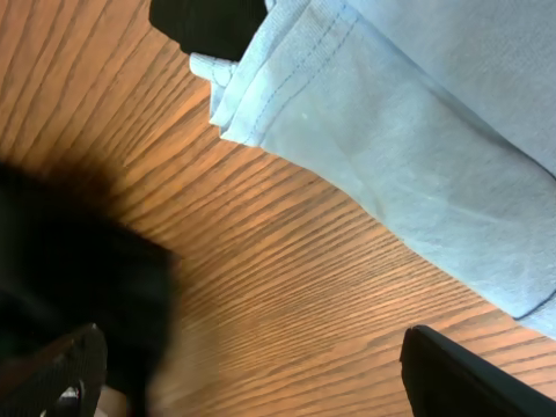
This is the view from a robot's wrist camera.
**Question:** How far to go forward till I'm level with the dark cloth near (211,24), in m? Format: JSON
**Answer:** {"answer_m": 0.071}

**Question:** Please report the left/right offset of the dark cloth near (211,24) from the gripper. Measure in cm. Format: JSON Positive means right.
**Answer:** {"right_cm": -1.4}

